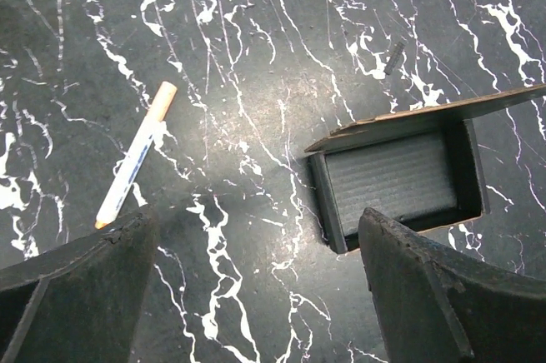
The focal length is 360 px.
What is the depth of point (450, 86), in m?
0.315
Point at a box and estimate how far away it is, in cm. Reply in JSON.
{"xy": [396, 163], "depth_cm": 30.8}
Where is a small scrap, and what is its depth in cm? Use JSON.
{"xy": [398, 47], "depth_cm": 30.9}
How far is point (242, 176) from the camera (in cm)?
29.2
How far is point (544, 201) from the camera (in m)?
0.325
